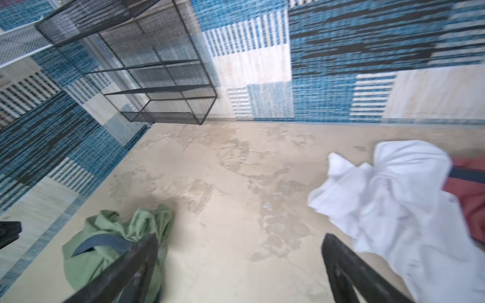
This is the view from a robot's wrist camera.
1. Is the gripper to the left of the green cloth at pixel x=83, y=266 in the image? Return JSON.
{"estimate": false}
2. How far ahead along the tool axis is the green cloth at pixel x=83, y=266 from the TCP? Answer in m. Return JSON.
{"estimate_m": 0.111}
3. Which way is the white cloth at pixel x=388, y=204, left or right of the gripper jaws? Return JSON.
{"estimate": "right"}
